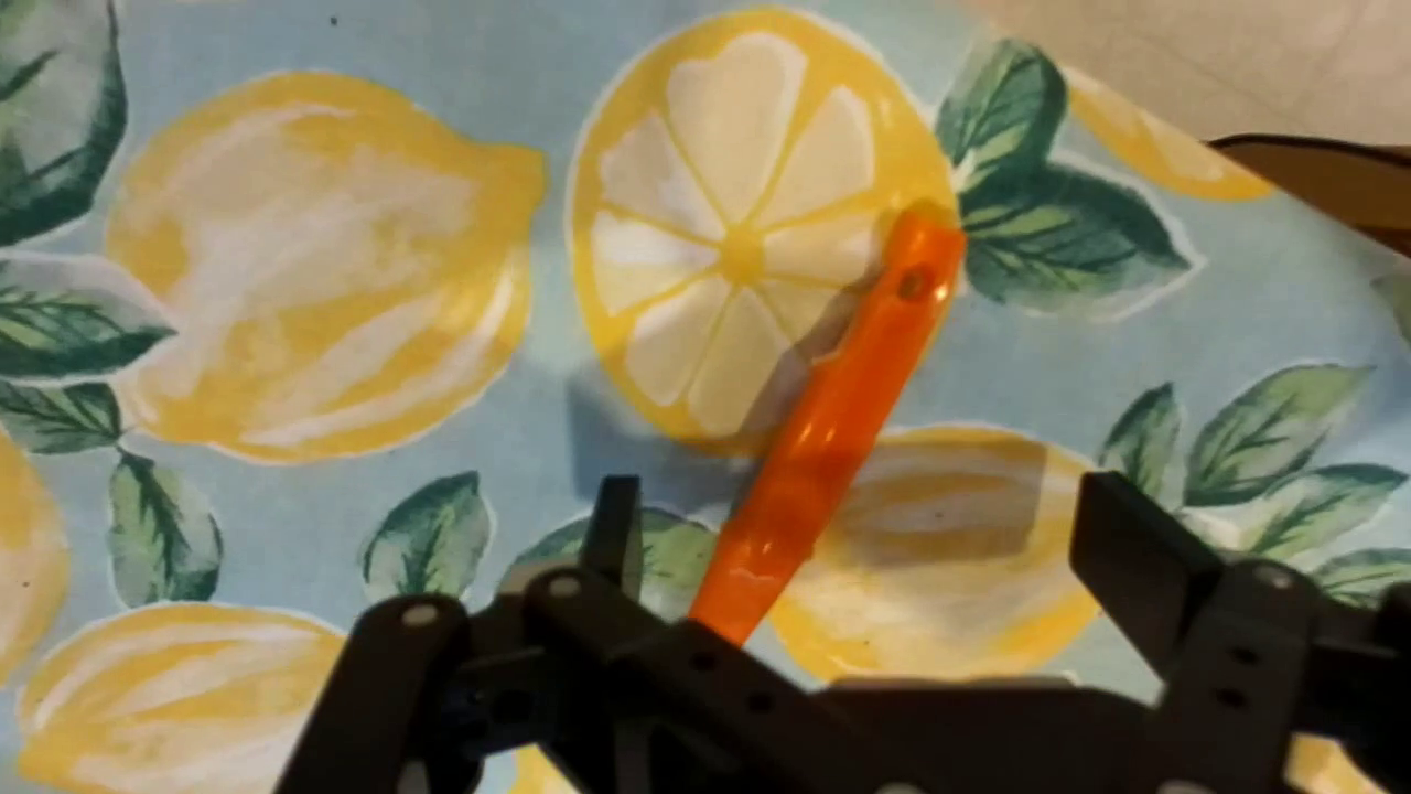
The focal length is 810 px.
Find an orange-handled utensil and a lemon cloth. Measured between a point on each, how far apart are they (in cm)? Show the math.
Orange-handled utensil: pixel (820, 450), depth ≈ 16.2 cm
Lemon cloth: pixel (438, 263), depth ≈ 15.0 cm
Offset in the image plane ≈ 8.1 cm
Depth offset = 16.2 - 15.0 = 1.2 cm
Straight-line distance = sqrt(offset in the image plane^2 + depth offset^2) = sqrt(8.1^2 + 1.2^2) = 8.2 cm
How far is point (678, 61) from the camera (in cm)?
14.0
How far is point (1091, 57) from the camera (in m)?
0.865
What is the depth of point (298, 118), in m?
0.140
